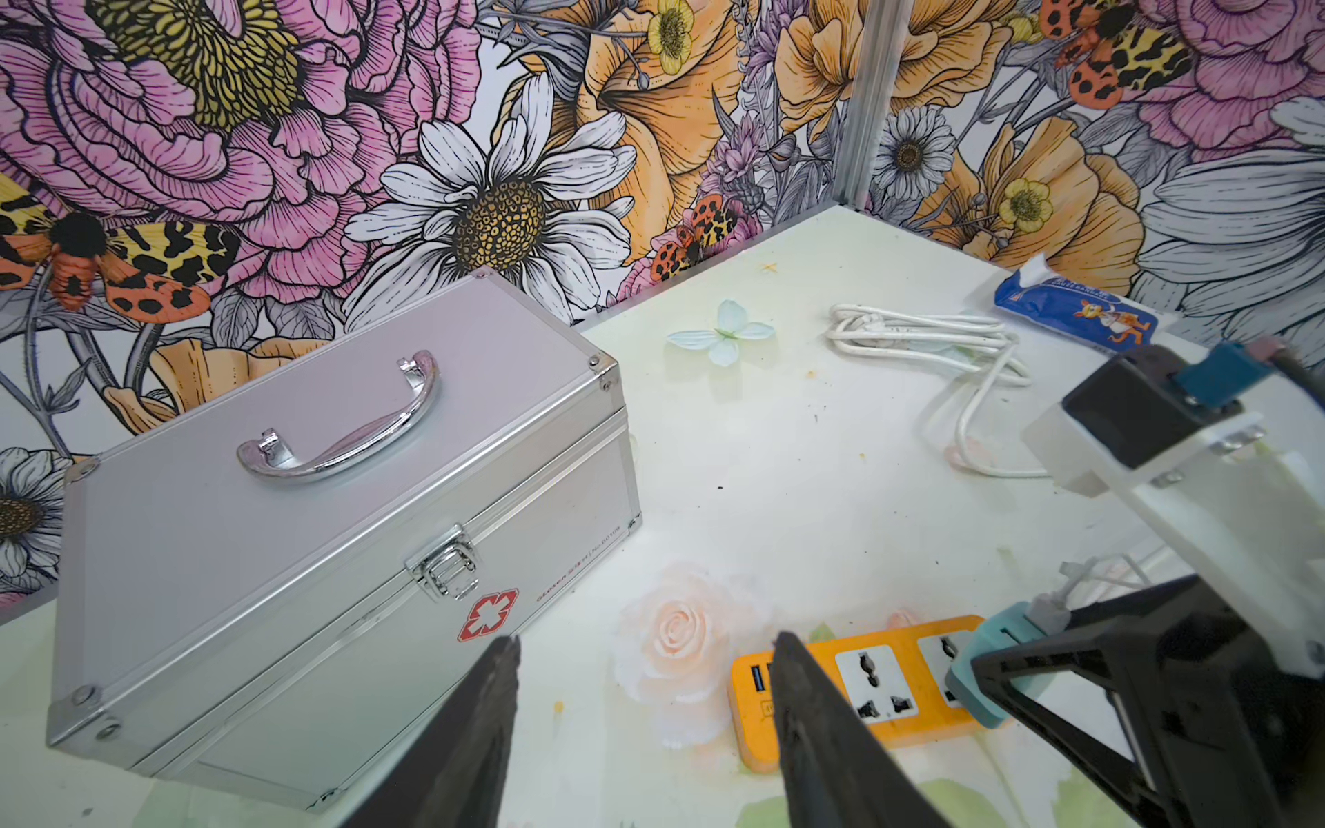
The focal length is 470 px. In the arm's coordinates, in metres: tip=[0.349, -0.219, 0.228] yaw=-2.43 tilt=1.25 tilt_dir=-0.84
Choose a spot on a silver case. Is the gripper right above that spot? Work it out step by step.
Silver case: pixel (259, 648)
Going straight down, the gripper lands at: (680, 805)
Gap right in the image ≈ -0.165 m
Gap up in the image ≈ 0.035 m
Image right, in the arm's axes = (cos(yaw), sin(yaw)) = (cos(-2.43), sin(-2.43)) = (-0.757, -0.653)
Image up, in the arm's axes = (-sin(yaw), cos(yaw)) = (0.653, -0.757)
Move = gap right × image right + gap up × image up = -0.165 × (-0.757, -0.653) + 0.035 × (0.653, -0.757) = (0.148, 0.081) m
Target = tip + move = (0.349, -0.219) + (0.148, 0.081) = (0.497, -0.138) m
Distance to move = √(0.148² + 0.081²) = 0.169 m
Lined up (within 0.02 m)? 0.169 ≥ 0.02, so no
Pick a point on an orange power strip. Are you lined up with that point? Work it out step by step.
Orange power strip: pixel (885, 668)
Going straight down, the gripper lands at: (680, 805)
Gap right in the image ≈ 0.122 m
Gap up in the image ≈ 0.054 m
Image right, in the arm's axes = (cos(yaw), sin(yaw)) = (cos(-2.43), sin(-2.43)) = (-0.757, -0.653)
Image up, in the arm's axes = (-sin(yaw), cos(yaw)) = (0.653, -0.757)
Move = gap right × image right + gap up × image up = 0.122 × (-0.757, -0.653) + 0.054 × (0.653, -0.757) = (-0.057, -0.121) m
Target = tip + move = (0.349, -0.219) + (-0.057, -0.121) = (0.292, -0.340) m
Distance to move = √((-0.057)² + (-0.121)²) = 0.134 m
Lined up (within 0.02 m)? 0.134 ≥ 0.02, so no
